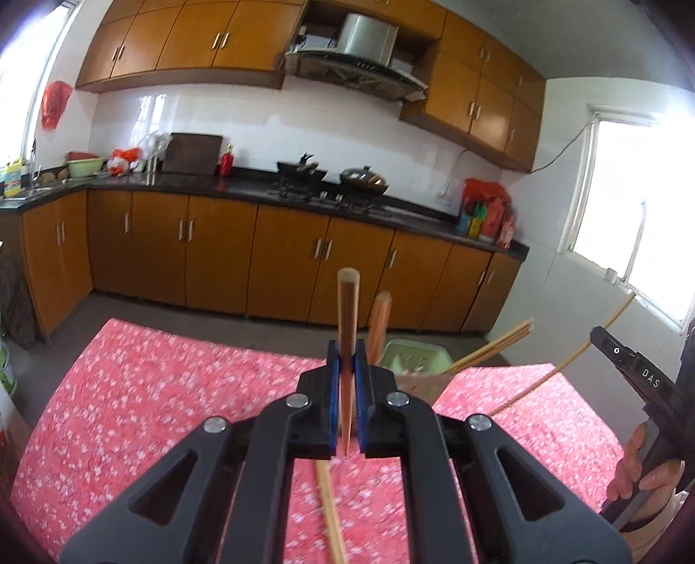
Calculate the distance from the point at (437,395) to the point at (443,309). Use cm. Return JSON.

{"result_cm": 156.1}

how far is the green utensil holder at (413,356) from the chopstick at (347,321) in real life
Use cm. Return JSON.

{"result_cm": 28.0}

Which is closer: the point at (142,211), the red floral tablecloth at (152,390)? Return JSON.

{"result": "red floral tablecloth at (152,390)"}

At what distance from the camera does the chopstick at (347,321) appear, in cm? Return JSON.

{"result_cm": 10.1}

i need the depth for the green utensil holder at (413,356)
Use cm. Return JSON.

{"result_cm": 35.1}

